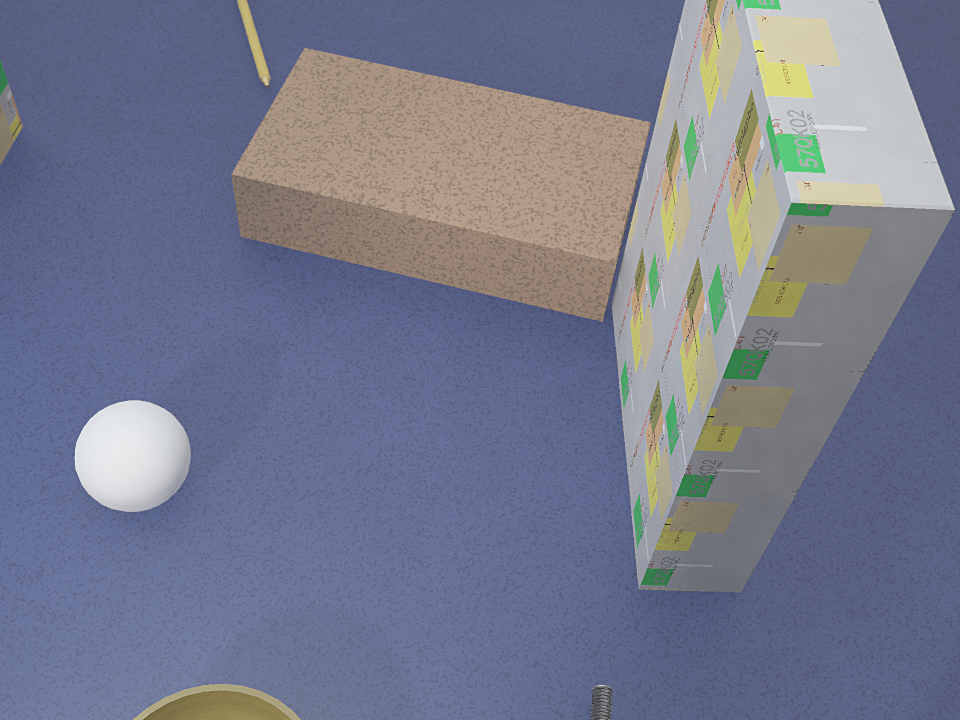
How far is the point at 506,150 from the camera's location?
2.265ft

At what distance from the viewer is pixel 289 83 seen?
716 mm

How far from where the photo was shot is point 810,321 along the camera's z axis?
40.2 centimetres

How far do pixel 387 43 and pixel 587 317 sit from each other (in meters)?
0.294

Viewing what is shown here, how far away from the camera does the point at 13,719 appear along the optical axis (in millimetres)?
514

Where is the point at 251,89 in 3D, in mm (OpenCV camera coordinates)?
(-163, -193, 794)

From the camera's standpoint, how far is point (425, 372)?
0.651 metres

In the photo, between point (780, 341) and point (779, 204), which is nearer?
point (779, 204)

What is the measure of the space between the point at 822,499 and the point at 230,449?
327 millimetres

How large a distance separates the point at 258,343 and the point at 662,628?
0.282 metres

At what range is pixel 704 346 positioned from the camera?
0.458m

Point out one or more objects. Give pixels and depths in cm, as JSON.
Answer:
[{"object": "box", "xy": [443, 182], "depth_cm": 67.0}]

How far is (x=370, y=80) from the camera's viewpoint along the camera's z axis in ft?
2.373

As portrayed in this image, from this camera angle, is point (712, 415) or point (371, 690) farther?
point (371, 690)

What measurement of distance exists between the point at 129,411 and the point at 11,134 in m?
0.289

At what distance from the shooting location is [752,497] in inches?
19.69

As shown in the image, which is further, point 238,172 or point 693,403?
point 238,172

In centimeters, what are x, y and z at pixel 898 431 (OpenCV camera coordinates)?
(24.3, 4.1, 64.6)
